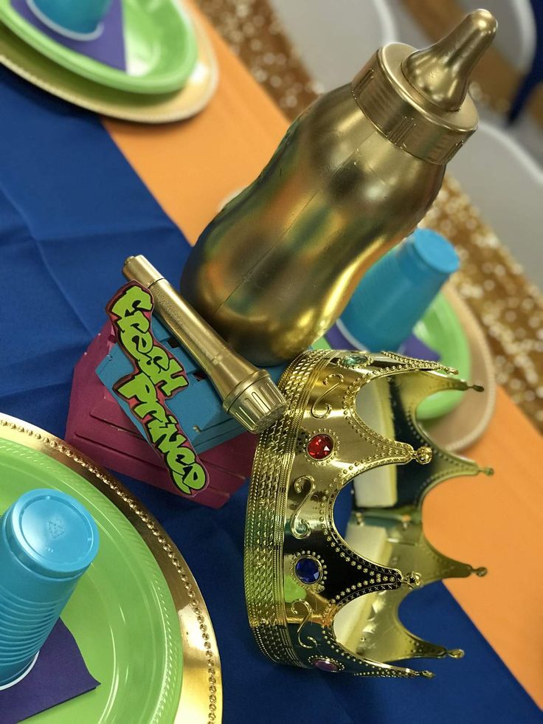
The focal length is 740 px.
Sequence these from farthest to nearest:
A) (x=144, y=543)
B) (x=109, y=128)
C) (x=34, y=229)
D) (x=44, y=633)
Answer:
(x=109, y=128) → (x=34, y=229) → (x=144, y=543) → (x=44, y=633)

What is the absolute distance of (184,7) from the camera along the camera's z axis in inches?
37.4

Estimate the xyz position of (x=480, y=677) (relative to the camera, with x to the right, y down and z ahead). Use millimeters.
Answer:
(171, 257, 601)

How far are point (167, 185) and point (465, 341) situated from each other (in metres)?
0.37

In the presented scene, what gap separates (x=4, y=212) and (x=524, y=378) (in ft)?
4.02

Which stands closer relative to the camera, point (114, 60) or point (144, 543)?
point (144, 543)

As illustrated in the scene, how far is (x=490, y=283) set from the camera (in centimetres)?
168

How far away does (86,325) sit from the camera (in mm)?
629

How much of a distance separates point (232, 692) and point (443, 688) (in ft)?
0.61

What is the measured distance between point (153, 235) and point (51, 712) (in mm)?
451

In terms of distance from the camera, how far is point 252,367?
0.47m

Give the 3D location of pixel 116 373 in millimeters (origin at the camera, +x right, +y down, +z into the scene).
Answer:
(-105, 8, 499)

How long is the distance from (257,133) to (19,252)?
379mm

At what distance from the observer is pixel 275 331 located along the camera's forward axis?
0.50m

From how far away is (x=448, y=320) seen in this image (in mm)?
841

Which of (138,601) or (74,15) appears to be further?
(74,15)

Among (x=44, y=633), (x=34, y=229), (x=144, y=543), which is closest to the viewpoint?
(x=44, y=633)

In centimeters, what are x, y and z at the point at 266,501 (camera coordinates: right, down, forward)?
(0, 9, 45)

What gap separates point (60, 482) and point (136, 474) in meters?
0.08

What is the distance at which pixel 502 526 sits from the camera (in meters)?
0.72

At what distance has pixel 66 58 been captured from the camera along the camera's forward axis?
0.72m

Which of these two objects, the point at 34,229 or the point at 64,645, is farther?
the point at 34,229

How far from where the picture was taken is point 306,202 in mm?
447
